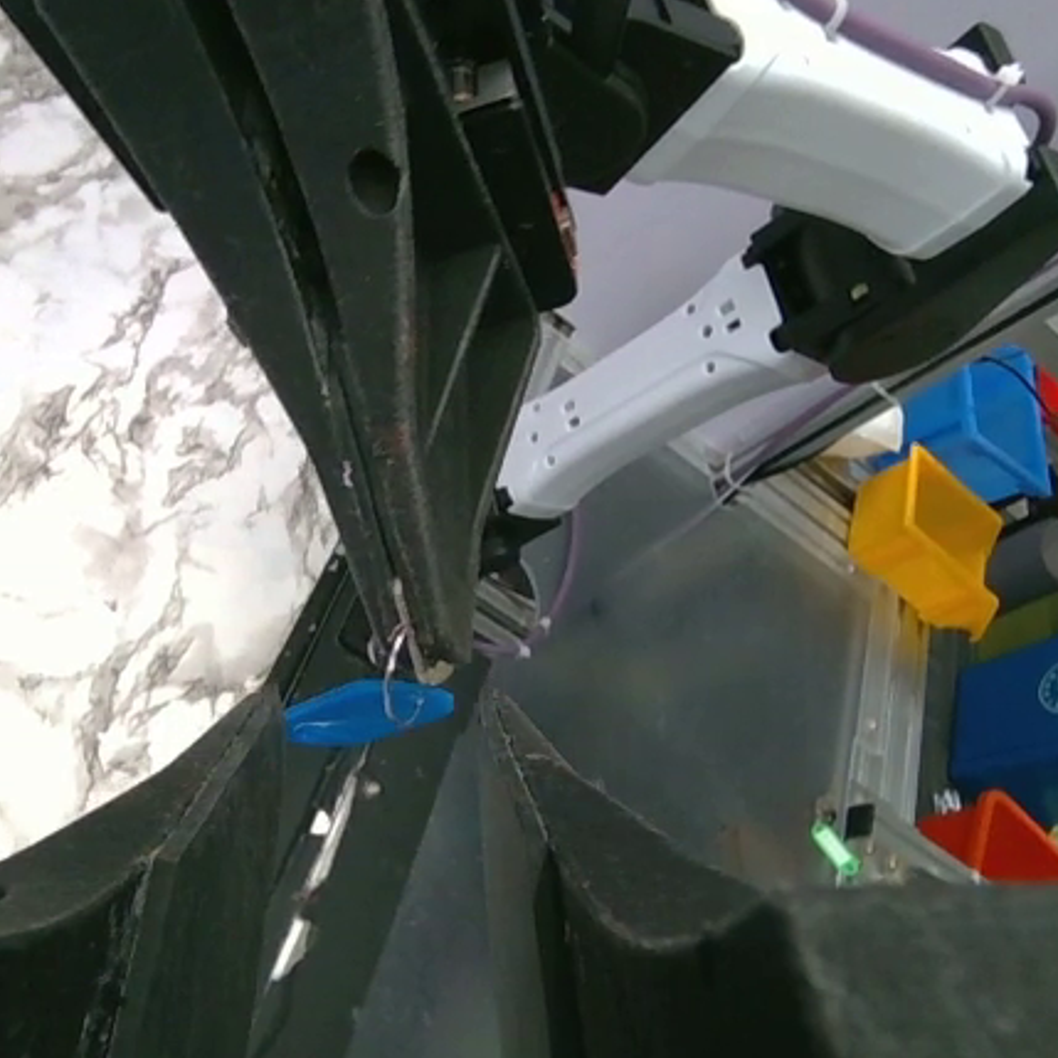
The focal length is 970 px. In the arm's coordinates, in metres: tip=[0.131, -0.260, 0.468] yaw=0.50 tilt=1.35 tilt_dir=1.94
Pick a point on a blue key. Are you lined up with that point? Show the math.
Blue key: at (366, 711)
Where the gripper would land if lowered vertically: (2, 953)
Offset right in the picture ≈ 0.013 m
Offset up in the picture ≈ 0.013 m
Picture right, in the arm's axes = (cos(yaw), sin(yaw)) = (cos(0.50), sin(0.50)) = (0.878, 0.479)
Picture up, in the arm's axes = (-sin(yaw), cos(yaw)) = (-0.479, 0.878)
Move = offset right · picture right + offset up · picture up = 0.013 · (0.878, 0.479) + 0.013 · (-0.479, 0.878) = (0.005, 0.018) m
New position = tip + move = (0.131, -0.260) + (0.005, 0.018) = (0.136, -0.242) m
Length of the move = √(0.005² + 0.018²) = 0.019 m
Lined up (within 0.02 m)? 0.019 < 0.02, so yes
